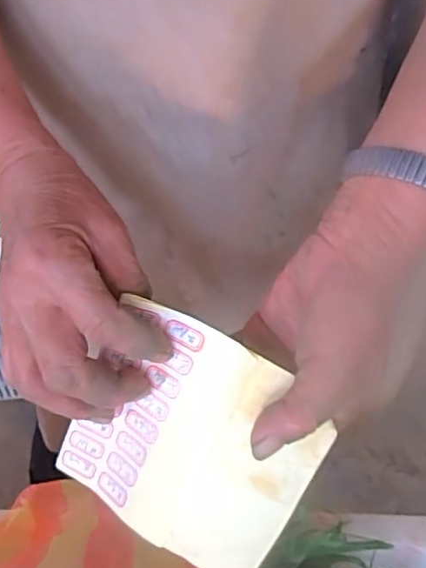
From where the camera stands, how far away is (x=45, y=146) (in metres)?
0.290

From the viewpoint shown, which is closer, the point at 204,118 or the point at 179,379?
the point at 179,379

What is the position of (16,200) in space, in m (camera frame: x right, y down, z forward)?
(-0.099, -0.042, 0.280)

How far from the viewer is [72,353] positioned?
0.850 feet

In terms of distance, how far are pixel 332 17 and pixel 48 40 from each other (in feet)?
0.532

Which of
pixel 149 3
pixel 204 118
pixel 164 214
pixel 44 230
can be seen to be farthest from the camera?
pixel 164 214

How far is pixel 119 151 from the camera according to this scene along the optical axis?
0.356 m

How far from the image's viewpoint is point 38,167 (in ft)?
0.925

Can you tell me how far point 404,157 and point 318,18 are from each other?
0.090m

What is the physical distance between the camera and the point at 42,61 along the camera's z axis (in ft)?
1.092

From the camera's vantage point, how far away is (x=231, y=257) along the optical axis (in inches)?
16.14

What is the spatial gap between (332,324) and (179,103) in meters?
0.153

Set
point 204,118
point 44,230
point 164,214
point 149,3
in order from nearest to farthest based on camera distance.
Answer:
point 44,230 < point 149,3 < point 204,118 < point 164,214

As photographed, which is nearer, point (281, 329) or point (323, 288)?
point (323, 288)

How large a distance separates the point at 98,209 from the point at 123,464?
13.8 centimetres

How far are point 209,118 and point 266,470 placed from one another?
19.1cm

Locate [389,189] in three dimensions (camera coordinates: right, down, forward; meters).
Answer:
(0.082, -0.044, 0.261)

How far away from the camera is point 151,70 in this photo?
0.303 m

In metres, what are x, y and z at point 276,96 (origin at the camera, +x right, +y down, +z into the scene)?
(0.035, -0.104, 0.309)

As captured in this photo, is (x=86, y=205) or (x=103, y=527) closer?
(x=86, y=205)

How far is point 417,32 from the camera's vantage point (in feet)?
0.943

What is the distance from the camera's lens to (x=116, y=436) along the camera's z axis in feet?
1.013

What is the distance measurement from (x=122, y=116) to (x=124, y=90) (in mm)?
19
